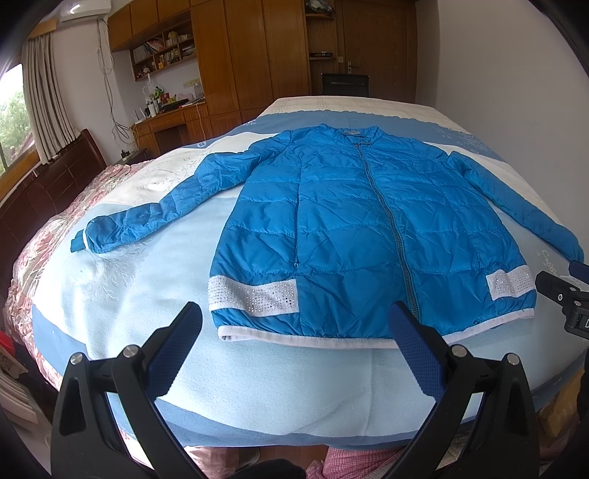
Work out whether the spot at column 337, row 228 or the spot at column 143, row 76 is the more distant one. The spot at column 143, row 76
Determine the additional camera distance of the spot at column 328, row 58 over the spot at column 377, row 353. 58.3in
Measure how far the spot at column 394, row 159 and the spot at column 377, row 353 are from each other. 16.2in
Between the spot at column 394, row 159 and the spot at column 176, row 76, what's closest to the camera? The spot at column 394, row 159
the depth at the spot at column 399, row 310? 3.7in
